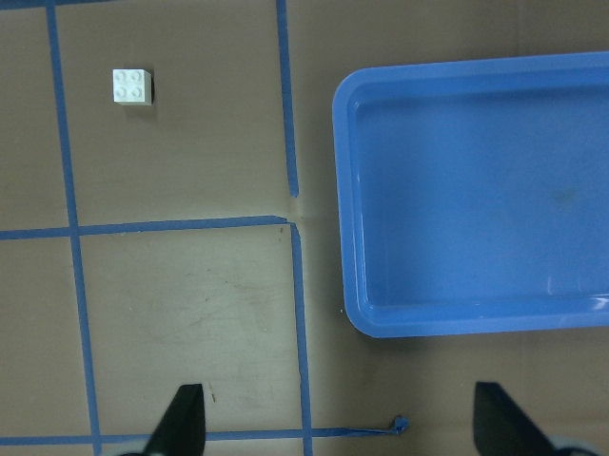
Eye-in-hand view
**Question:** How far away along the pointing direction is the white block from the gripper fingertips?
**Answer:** 295 mm

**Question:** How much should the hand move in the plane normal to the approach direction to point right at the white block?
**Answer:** 188 mm to the left, 170 mm up

